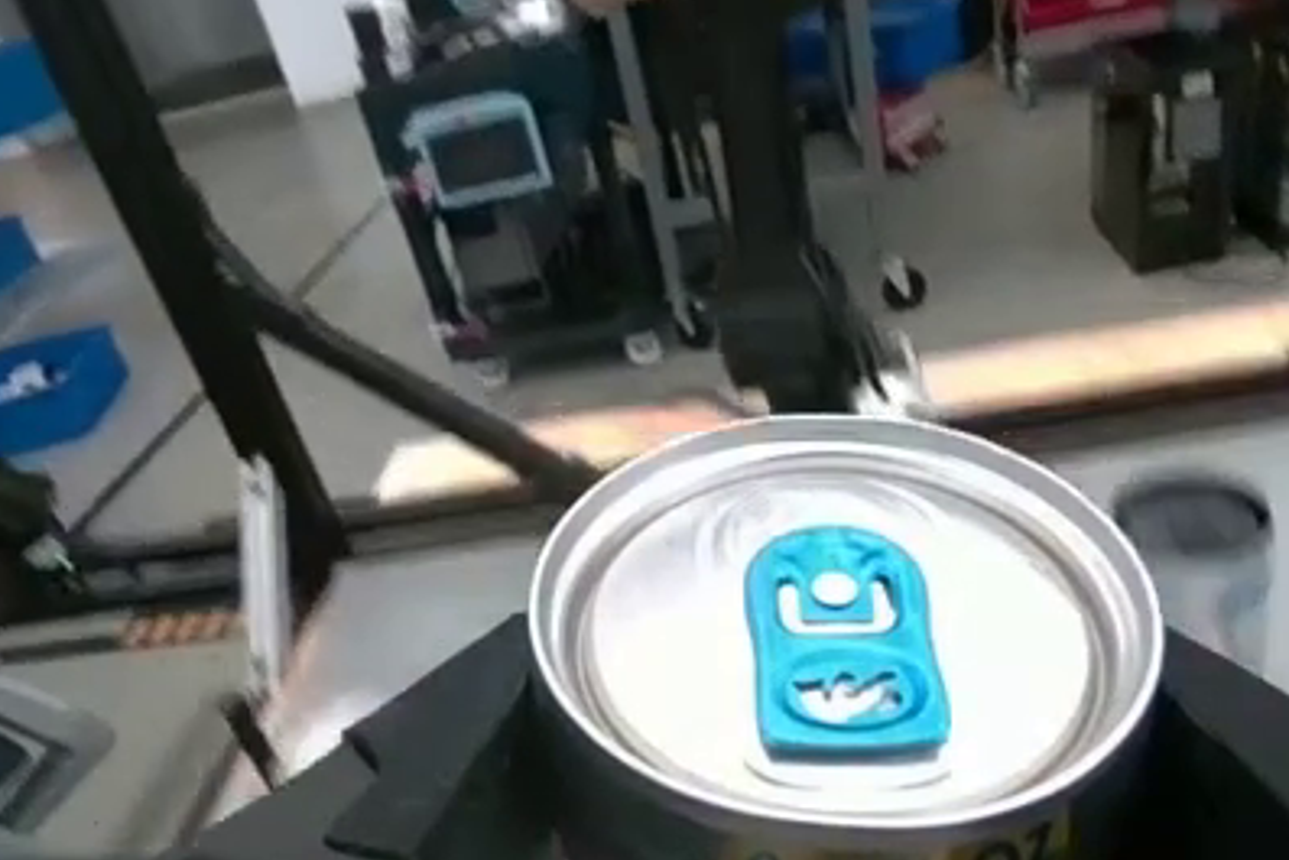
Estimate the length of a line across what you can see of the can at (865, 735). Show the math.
True size ≈ 4.5 cm
Edge pixels: (547, 735), (1141, 735)
Size in pixels = 1141 - 547 = 594 px
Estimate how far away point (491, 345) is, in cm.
296.3
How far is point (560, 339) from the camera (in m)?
2.97
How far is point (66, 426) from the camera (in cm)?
331.9
